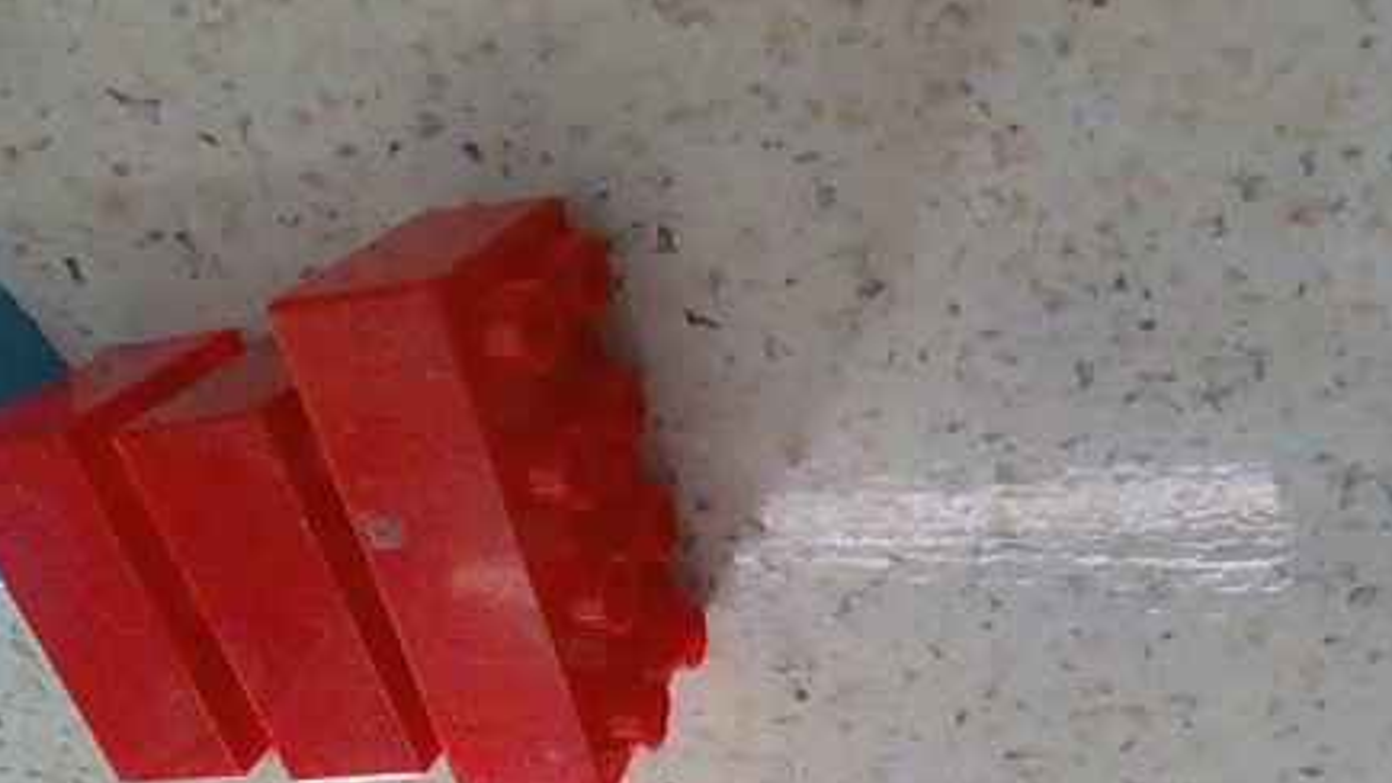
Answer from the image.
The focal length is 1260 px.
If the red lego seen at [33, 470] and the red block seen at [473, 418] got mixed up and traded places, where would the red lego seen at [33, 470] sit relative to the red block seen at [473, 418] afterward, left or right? right
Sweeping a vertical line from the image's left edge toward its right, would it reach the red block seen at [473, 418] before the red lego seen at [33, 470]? no
